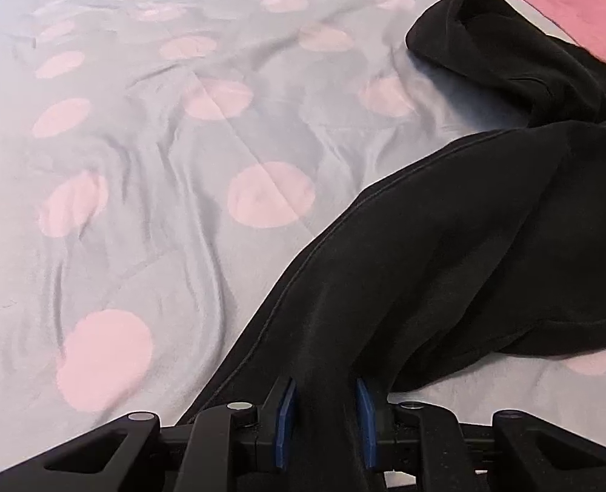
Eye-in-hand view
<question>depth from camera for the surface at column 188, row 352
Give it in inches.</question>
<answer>11.1 in</answer>
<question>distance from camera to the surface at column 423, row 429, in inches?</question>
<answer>3.5 in</answer>
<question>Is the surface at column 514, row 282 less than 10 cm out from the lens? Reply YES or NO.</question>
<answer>NO</answer>
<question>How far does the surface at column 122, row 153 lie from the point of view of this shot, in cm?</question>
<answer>40.0 cm</answer>
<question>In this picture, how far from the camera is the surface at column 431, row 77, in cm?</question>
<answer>49.4 cm</answer>
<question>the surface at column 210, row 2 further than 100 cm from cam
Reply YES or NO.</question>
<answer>NO</answer>
